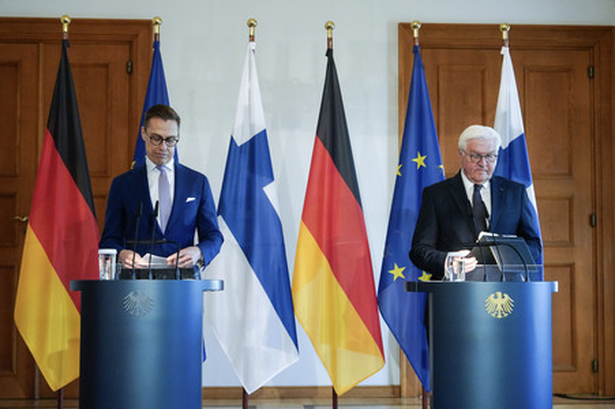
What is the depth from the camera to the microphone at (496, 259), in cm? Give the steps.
Edge pixels: (472, 254), (529, 254)
Real size across the line of sight: about 22.6 cm
Size in pixels = 529 - 472 = 57 px
Focal length: about 1040 px
Depth = focal length * real size / size in pixels = 1040 * 22.6 / 57 = 412.4 cm
